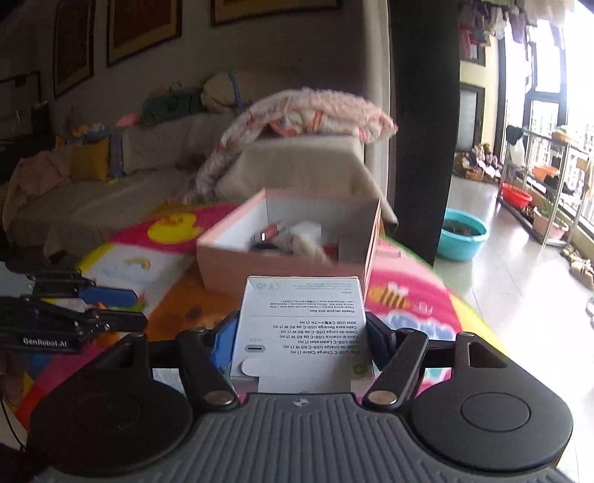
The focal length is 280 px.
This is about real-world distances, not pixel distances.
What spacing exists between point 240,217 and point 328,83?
41.94 inches

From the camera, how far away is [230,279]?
31.5cm

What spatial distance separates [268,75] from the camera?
1044 millimetres

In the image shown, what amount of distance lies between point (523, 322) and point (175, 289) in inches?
52.31

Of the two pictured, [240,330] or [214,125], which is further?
[214,125]

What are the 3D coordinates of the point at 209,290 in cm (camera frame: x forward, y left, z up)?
(34.0, 11.7, -5.0)

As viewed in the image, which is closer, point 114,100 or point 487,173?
point 114,100

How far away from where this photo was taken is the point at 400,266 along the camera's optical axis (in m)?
0.375

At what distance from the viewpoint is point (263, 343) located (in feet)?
0.356

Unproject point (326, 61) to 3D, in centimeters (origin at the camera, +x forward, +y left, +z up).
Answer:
(108.6, -11.9, 89.3)

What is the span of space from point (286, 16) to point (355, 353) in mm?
1504

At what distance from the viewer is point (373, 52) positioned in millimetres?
659

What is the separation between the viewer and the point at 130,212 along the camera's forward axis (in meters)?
0.812

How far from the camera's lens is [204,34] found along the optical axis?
3.640ft

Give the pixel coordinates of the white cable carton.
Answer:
[300,326]

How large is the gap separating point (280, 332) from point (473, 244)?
54.91 inches

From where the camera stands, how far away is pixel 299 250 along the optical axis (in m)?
0.372

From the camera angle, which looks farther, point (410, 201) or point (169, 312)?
point (410, 201)

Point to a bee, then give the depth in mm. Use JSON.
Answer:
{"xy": [389, 297], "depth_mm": 315}
